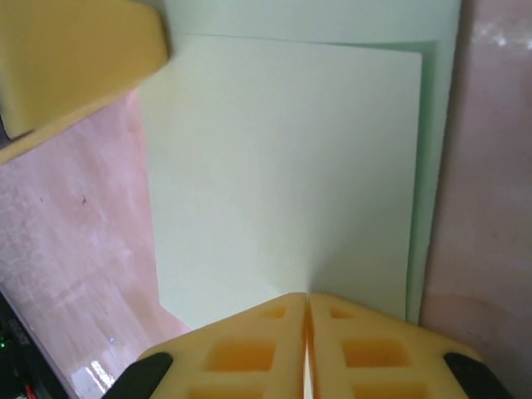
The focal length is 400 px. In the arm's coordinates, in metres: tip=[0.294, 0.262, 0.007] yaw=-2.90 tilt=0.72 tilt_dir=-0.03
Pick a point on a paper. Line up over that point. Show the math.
Paper: at (282, 142)
Where the gripper would land: (311, 310)
Offset right in the image: about -0.006 m
Offset up in the image: about 0.041 m
Image right, in the arm's axes = (cos(yaw), sin(yaw)) = (cos(-2.90), sin(-2.90)) = (-0.971, -0.239)
Image up, in the arm's axes = (-sin(yaw), cos(yaw)) = (0.239, -0.971)
Move = offset right * image right + offset up * image up = -0.006 * (-0.971, -0.239) + 0.041 * (0.239, -0.971) = (0.016, -0.038) m
Target = tip + move = (0.294, 0.262) + (0.016, -0.038) = (0.310, 0.224) m
Length of the move = sqrt(0.016^2 + (-0.038)^2) = 0.041 m
Lined up before the move (within 0.02 m)? 0.041 >= 0.02, so no
